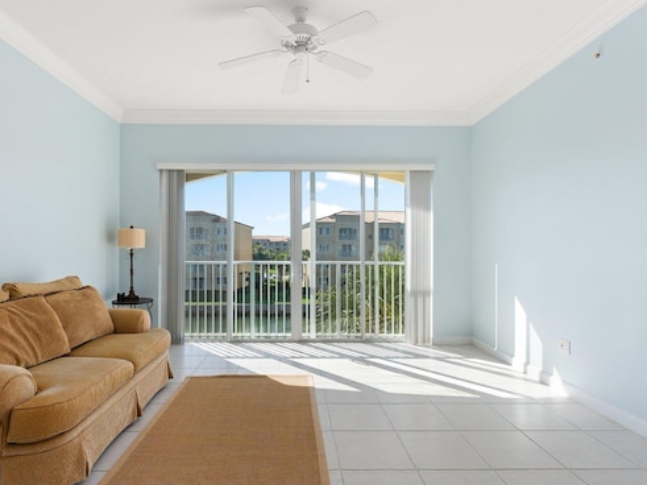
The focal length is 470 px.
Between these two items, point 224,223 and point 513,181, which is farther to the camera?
point 224,223

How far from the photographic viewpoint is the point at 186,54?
153 inches

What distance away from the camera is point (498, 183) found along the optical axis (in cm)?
507

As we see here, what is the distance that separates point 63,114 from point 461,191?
175 inches

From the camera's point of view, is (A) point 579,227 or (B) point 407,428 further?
(A) point 579,227

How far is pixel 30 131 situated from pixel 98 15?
1140 mm

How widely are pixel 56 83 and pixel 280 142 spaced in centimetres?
251

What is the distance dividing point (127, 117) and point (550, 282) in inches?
192

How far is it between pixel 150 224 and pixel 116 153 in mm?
933

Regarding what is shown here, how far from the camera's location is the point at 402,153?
5.78 meters

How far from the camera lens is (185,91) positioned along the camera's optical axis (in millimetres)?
4811

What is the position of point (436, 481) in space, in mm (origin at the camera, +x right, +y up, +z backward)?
(571, -1215, -2417)

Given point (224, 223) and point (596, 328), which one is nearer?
point (596, 328)

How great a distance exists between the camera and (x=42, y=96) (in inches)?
150

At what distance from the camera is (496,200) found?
5.14 m

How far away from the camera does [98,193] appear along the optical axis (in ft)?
16.1

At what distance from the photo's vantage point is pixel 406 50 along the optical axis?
3.91m

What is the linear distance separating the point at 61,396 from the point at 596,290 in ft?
11.5

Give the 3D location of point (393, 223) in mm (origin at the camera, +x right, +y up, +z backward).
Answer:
(874, 243, -5979)

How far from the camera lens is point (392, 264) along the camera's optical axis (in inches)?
237

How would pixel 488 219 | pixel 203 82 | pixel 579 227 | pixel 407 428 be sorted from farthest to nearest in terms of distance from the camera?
pixel 488 219 → pixel 203 82 → pixel 579 227 → pixel 407 428

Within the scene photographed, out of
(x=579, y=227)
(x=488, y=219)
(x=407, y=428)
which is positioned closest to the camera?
(x=407, y=428)

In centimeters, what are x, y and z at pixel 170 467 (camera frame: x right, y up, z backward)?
(-82, -121, -247)
